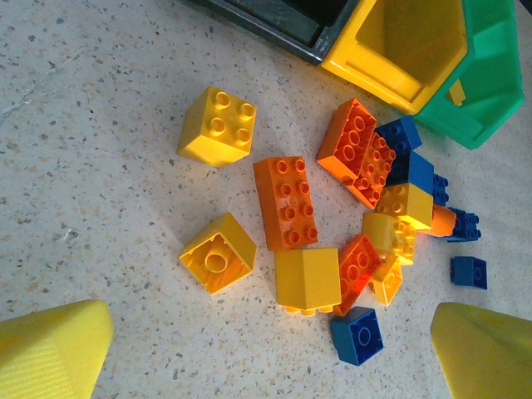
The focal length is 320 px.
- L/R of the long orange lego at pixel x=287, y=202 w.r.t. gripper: Right
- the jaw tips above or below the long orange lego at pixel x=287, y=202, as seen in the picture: Below
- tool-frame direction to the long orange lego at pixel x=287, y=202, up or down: Down
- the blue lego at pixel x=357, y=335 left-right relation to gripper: Right
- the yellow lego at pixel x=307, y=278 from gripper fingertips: 4.6 in
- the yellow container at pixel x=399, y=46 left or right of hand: Right
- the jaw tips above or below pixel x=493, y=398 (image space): Above
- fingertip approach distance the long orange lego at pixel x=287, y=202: 5.1 in
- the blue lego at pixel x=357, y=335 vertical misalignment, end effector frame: Down 4.9 in
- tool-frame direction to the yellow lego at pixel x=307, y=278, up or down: Down
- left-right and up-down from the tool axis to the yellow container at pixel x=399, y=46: Right 5.1 in and up 2.5 in
